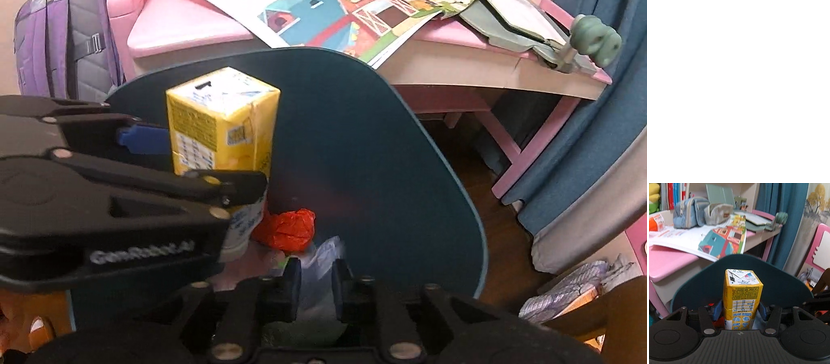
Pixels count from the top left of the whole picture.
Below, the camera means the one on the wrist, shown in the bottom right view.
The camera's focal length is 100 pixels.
The yellow carton seen at column 741, row 294 sits 4 inches from the camera.
The z-distance from the camera to point column 679, row 305 is 5 inches.
Checking point column 774, row 293 against point column 813, row 283, the farther from the camera turns out to be point column 813, row 283.
